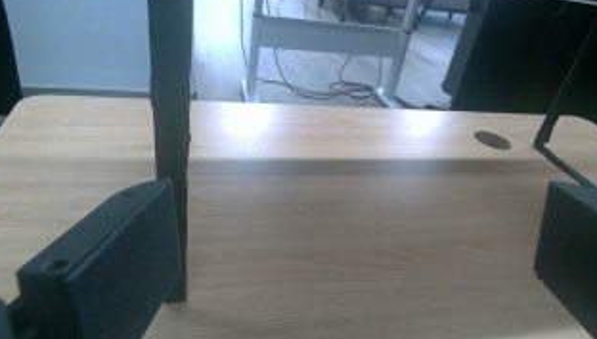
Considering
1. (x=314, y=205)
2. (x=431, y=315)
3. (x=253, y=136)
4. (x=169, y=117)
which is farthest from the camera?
(x=253, y=136)

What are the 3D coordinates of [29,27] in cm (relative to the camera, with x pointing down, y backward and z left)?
(-45.3, -137.2, 85.7)

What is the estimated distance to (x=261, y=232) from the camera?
11.12 inches

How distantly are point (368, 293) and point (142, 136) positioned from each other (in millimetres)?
238

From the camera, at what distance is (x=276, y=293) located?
23.9cm

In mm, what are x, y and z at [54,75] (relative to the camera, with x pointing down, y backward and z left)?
(-322, -1469, 835)

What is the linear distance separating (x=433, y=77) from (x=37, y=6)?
6.596ft

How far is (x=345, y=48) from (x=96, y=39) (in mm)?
975

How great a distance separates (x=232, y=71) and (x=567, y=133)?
1816 millimetres

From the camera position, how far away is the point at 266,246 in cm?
27.2

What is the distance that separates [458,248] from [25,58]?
1574 mm

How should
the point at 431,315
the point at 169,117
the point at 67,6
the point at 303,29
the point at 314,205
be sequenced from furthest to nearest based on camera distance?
1. the point at 303,29
2. the point at 67,6
3. the point at 314,205
4. the point at 431,315
5. the point at 169,117

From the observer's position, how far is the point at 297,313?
0.23 metres

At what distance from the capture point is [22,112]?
0.38 metres

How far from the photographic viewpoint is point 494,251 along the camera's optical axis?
29.6cm

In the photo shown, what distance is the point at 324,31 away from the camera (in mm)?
1764

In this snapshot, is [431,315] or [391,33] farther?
[391,33]

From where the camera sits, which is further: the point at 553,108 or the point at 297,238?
the point at 553,108

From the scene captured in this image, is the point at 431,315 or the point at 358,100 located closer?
the point at 431,315

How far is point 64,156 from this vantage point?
1.076ft

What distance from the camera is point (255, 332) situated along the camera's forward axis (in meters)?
0.22

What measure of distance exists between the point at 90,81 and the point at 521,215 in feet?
5.01

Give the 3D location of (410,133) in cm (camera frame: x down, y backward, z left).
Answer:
(-4.0, -44.7, -12.2)
